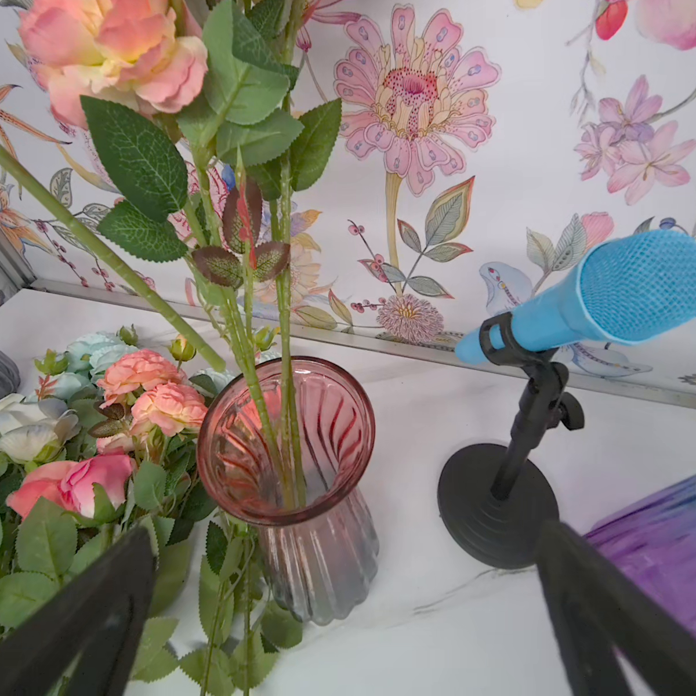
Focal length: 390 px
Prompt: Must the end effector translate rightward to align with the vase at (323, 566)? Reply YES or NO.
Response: NO

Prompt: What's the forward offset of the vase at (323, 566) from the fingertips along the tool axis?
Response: about 10.6 centimeters

